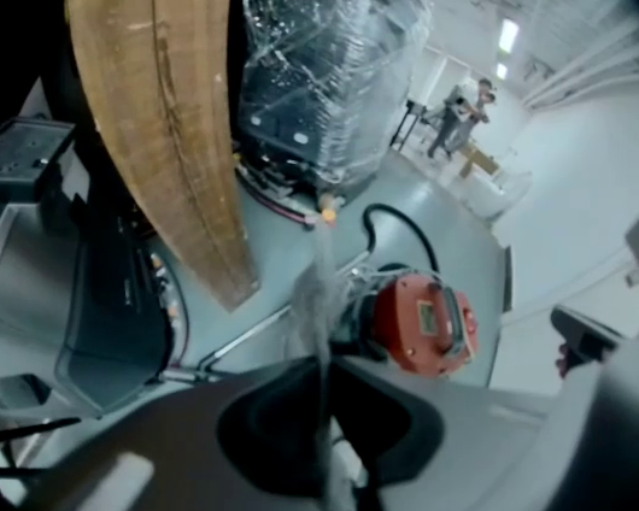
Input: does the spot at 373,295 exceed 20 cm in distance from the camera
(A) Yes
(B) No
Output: A
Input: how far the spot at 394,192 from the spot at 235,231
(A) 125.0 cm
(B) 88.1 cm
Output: A
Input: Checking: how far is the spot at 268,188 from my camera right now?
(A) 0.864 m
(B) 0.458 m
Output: A
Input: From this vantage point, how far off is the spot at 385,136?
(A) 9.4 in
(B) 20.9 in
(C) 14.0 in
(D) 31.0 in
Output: D
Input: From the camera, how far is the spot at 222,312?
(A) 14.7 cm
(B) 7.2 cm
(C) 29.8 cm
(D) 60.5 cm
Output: D
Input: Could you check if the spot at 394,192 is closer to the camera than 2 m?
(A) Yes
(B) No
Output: A
